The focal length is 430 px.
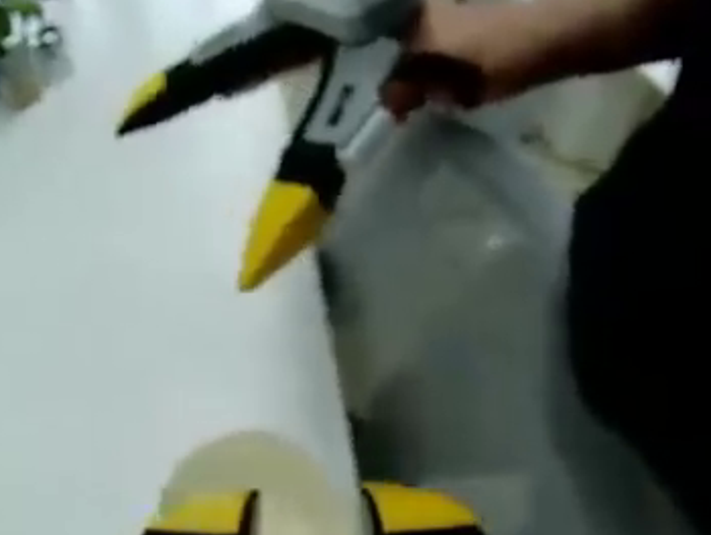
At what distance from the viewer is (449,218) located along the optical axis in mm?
280

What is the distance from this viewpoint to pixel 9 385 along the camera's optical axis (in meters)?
0.24

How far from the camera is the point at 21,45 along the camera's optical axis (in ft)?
1.54

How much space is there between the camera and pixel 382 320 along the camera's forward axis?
1.025 feet

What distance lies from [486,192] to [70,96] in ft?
2.16

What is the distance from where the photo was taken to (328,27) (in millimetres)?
187

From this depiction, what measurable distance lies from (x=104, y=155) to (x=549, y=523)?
0.55 metres

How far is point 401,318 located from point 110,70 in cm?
69.6

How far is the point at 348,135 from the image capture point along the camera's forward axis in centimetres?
17.5

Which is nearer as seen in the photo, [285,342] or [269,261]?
[269,261]

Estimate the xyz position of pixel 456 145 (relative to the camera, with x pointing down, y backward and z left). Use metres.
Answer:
(-0.082, -0.280, -0.069)

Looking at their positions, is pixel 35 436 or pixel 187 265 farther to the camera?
pixel 187 265

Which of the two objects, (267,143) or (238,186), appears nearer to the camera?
(238,186)

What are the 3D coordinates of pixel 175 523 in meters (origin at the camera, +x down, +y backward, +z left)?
(0.061, -0.083, 0.041)

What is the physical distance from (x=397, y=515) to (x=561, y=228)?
0.19 meters

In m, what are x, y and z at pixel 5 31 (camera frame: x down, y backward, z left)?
(-0.389, -0.428, 0.517)

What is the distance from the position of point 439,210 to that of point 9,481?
0.35 m

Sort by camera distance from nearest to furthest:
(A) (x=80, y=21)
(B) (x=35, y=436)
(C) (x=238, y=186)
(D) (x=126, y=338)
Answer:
1. (B) (x=35, y=436)
2. (D) (x=126, y=338)
3. (C) (x=238, y=186)
4. (A) (x=80, y=21)

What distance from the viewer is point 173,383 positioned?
0.27 metres

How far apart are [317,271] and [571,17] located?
10.97 inches

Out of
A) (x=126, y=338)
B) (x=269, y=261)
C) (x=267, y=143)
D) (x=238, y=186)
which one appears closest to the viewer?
(x=269, y=261)

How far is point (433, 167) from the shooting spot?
29.1cm

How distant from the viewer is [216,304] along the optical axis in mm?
325
